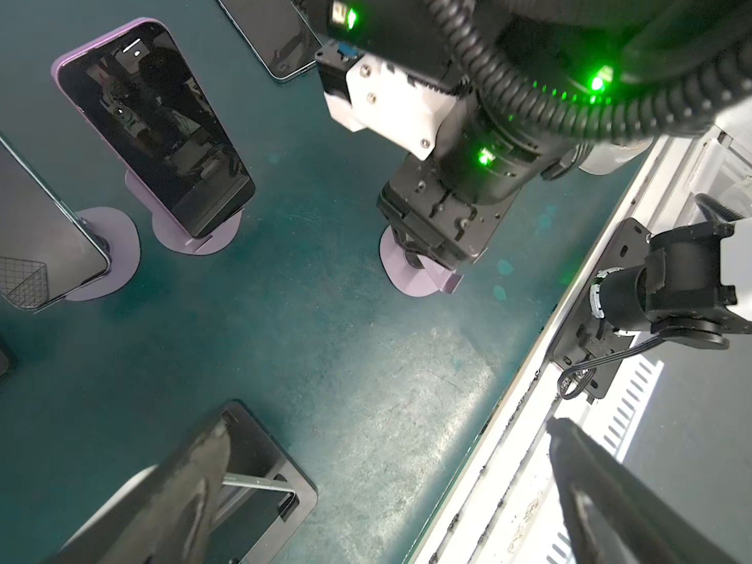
To put the phone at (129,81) at the image centre by turning the camera, should the camera turn right or left?
left

Would a gripper entering from the left border of the photo reach the phone sooner than one entering from the right border?
yes

